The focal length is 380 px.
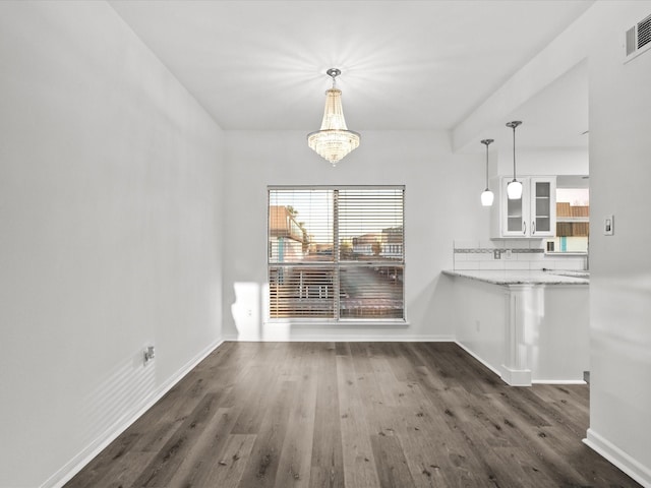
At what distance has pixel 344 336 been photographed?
17.3 feet

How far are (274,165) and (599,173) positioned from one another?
3.81 meters

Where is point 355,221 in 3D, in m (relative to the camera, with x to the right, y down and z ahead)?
(0.42, -0.32, 5.35)

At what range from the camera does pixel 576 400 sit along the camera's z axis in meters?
3.20

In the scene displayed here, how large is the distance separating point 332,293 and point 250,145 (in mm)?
2326

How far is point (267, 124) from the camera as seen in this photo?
5.02m

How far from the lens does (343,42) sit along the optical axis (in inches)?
117

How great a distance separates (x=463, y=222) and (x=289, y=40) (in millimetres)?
3401

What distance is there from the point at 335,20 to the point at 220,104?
202cm

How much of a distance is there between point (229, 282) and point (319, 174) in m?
1.93

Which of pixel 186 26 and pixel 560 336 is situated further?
pixel 560 336

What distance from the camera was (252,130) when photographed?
17.3 ft

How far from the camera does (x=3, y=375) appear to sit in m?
1.72

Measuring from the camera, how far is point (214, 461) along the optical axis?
227 centimetres

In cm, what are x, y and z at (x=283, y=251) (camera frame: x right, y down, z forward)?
(-59, 11, 534)

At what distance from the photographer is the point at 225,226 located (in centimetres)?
529

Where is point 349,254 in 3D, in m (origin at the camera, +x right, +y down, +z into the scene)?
(0.33, 0.15, 5.36)

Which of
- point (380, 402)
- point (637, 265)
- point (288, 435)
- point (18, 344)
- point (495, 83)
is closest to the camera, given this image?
point (18, 344)

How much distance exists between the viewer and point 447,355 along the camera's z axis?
4.55 metres

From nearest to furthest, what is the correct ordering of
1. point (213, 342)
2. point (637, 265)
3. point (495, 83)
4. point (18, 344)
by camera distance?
1. point (18, 344)
2. point (637, 265)
3. point (495, 83)
4. point (213, 342)

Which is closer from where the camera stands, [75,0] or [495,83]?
[75,0]

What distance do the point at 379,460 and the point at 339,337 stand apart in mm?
2980

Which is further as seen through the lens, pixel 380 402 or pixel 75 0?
pixel 380 402
